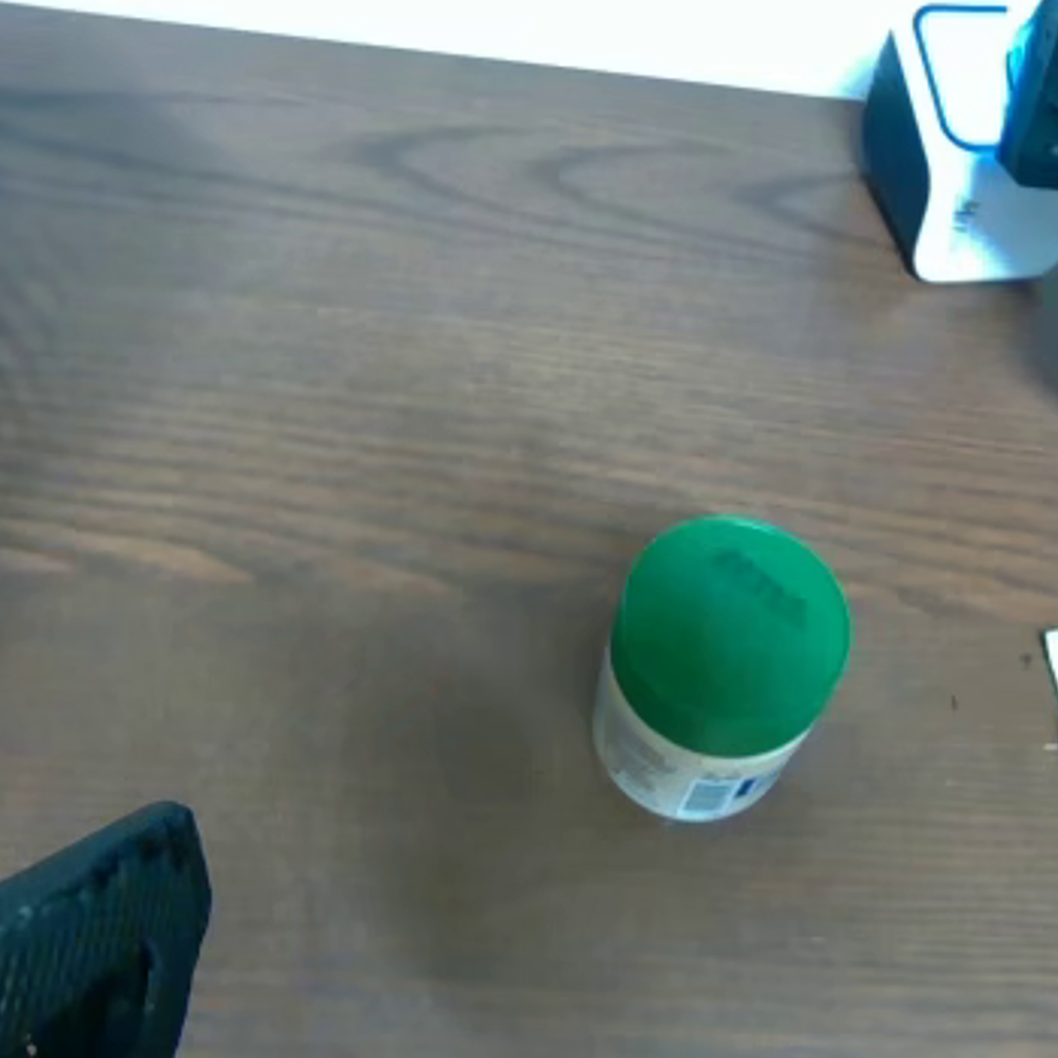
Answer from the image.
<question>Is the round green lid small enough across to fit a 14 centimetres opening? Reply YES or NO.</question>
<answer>YES</answer>
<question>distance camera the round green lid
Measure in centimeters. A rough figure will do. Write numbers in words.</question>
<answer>Twenty-seven centimetres</answer>
